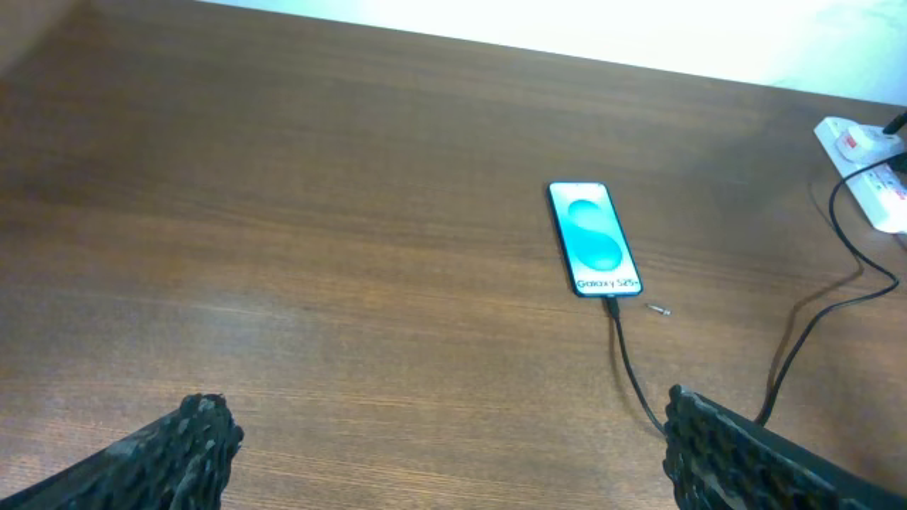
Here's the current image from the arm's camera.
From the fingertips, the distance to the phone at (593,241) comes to 45cm.
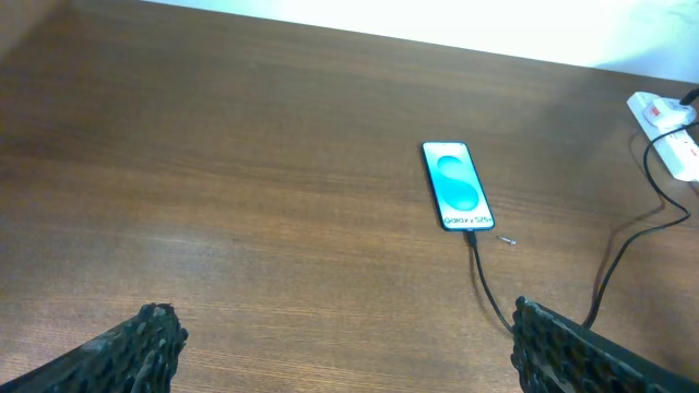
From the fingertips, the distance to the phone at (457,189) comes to 45cm.
